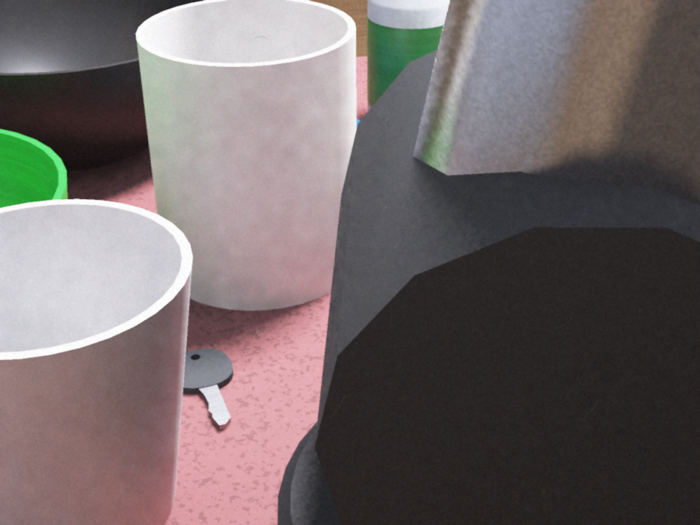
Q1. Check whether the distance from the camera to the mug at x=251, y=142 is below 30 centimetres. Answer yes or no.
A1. no

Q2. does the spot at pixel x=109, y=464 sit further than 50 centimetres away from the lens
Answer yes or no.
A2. no

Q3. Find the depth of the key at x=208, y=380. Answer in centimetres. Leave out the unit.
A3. 40.5

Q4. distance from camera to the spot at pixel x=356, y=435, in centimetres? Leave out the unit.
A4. 22.1

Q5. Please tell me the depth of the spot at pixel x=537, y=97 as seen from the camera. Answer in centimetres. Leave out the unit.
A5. 20.7

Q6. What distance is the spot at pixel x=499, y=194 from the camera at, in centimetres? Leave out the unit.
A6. 21.0

